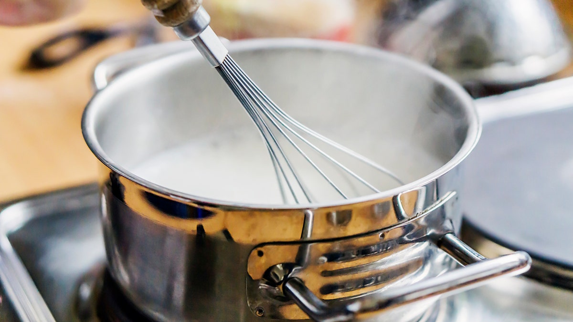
the black handle in background at 63,53 distance from viewpoint - 0.691 m
the metal ferrule of whisk at 203,37 depth from viewpoint - 0.375 m
farther from lens, the spot at pixel 63,118 or the spot at pixel 74,214 - the spot at pixel 63,118
camera depth of the spot at pixel 355,224 - 0.340 m
depth reading for the spot at pixel 344,162 - 0.508 m
